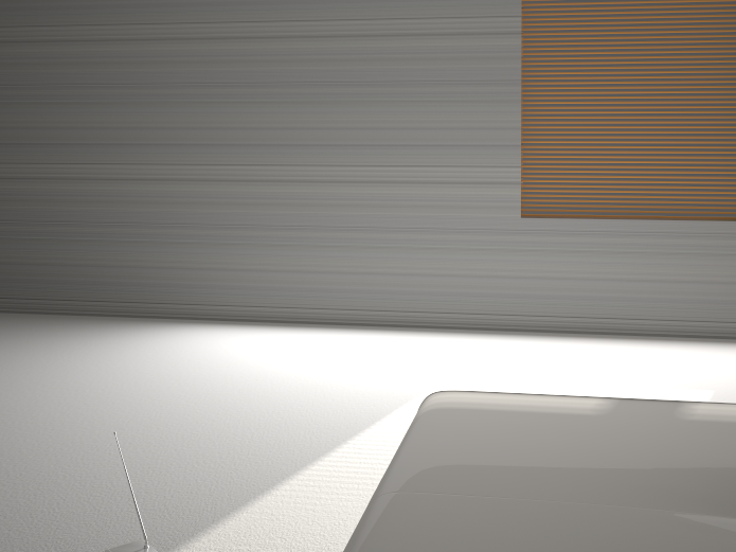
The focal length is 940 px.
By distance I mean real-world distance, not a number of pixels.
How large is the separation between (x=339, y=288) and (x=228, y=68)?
59.1 inches

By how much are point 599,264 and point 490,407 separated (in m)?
3.25

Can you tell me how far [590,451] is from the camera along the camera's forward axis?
78.1 inches

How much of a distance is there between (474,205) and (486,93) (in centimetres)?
65

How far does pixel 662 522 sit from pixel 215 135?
4513mm

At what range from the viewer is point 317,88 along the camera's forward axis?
5543 millimetres

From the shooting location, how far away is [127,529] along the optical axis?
9.61 feet

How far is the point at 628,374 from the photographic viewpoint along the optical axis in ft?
15.0

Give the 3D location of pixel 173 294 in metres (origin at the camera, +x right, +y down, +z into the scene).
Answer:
(-1.21, 0.10, 5.94)

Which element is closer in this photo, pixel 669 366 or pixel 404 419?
pixel 404 419

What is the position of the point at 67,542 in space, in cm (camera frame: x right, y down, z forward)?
(-86, 76, 284)

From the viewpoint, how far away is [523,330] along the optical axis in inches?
217

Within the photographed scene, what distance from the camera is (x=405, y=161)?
5.50m

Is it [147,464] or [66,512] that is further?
[147,464]

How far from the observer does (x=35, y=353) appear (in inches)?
201

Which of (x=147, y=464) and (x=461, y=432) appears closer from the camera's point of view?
(x=461, y=432)

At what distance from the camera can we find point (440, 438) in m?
2.08

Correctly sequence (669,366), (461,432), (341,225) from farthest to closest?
(341,225)
(669,366)
(461,432)

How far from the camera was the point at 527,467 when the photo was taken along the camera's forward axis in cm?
190

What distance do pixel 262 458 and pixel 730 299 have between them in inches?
119

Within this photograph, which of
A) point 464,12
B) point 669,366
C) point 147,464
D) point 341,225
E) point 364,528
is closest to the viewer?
point 364,528

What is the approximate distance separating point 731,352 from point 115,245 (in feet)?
12.1

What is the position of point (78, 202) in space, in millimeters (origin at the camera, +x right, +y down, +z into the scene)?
(-1823, -466, 5981)
